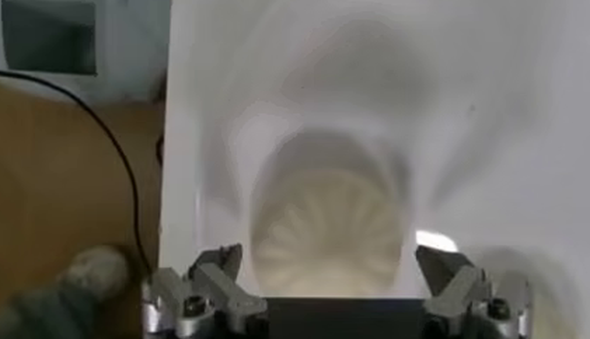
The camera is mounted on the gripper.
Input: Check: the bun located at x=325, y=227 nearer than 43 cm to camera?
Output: Yep
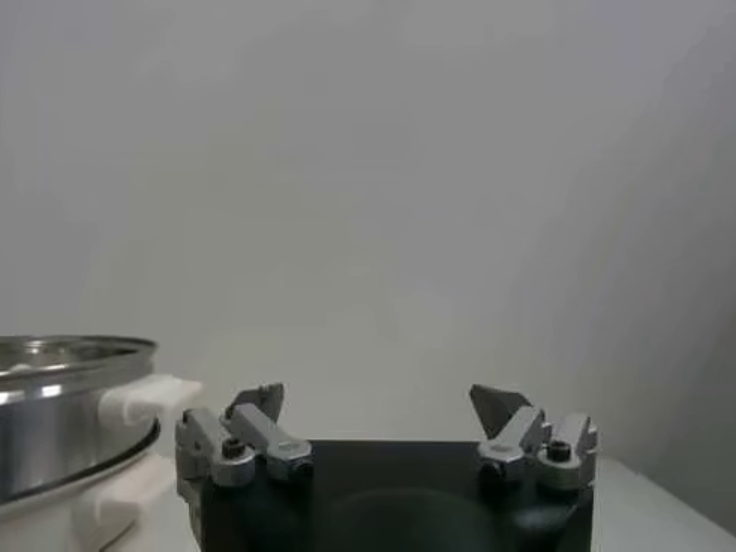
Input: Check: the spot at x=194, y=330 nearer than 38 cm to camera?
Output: Nope
